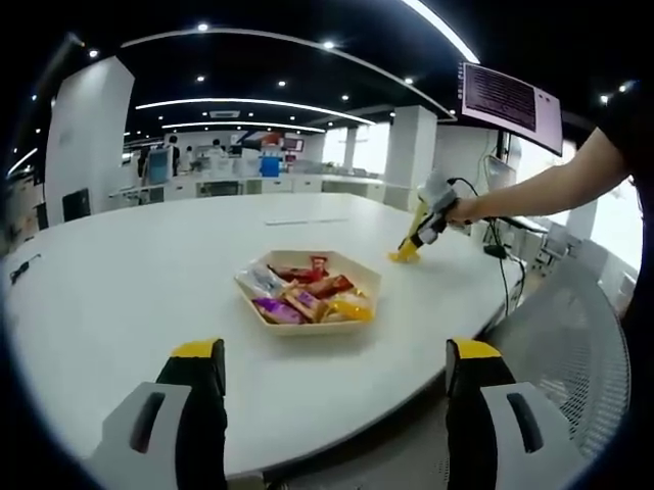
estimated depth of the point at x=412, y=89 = 2.80 metres
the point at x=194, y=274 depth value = 0.32 metres
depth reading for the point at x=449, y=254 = 0.56 metres
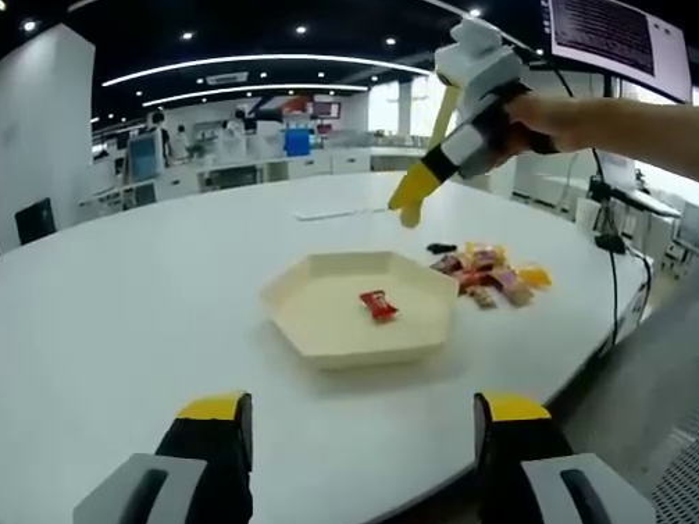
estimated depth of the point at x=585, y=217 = 0.60 metres
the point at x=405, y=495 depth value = 0.14 metres
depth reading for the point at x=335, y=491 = 0.14 metres
